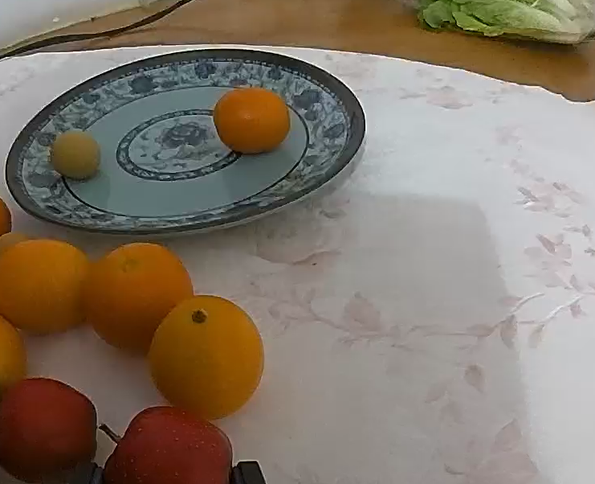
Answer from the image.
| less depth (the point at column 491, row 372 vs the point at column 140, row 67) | point at column 491, row 372 |
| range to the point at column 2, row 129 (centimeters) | 28.0 |
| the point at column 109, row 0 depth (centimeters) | 46.9 |
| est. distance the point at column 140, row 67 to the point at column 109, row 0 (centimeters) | 25.7 |
